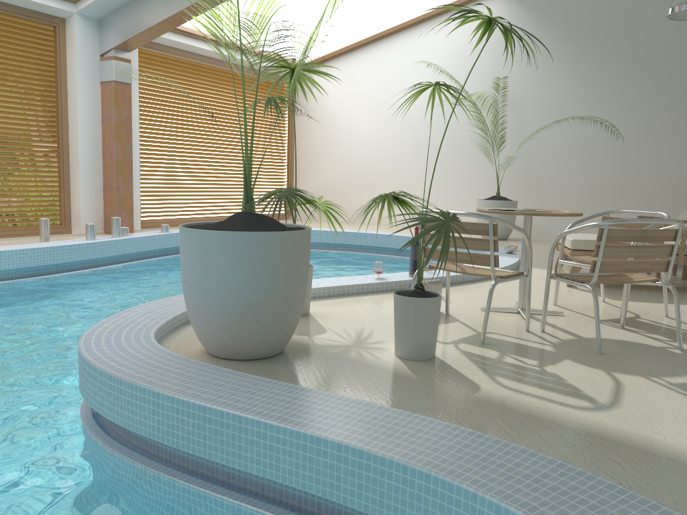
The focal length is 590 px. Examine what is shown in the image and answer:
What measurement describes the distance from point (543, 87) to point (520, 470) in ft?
31.3

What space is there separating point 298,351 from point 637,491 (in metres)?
1.75

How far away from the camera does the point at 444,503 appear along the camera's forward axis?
1655mm

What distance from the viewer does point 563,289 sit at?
17.1 ft

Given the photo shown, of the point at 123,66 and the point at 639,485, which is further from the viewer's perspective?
the point at 123,66

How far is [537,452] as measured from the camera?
71.8 inches

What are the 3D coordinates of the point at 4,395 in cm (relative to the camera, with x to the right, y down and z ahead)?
(-174, 71, 305)

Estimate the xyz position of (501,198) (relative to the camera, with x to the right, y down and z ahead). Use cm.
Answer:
(256, -96, 963)

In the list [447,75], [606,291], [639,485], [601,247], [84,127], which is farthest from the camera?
[447,75]

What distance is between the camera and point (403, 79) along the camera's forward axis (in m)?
11.5

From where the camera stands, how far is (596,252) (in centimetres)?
324

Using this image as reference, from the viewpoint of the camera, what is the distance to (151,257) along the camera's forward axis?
8255mm

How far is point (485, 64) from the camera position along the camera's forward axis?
34.7 ft

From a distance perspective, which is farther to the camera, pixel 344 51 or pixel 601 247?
pixel 344 51

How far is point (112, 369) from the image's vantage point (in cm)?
248

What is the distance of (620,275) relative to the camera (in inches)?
144

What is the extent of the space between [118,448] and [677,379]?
2.56 meters

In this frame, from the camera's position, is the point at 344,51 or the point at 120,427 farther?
the point at 344,51

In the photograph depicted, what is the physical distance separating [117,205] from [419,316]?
22.5 ft

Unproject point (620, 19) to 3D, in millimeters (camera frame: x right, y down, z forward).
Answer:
(4369, -3766, 9393)

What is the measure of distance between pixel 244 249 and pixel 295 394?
77 cm

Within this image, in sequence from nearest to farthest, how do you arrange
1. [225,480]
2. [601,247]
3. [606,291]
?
[225,480], [601,247], [606,291]

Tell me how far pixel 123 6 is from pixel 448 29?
5.69 m
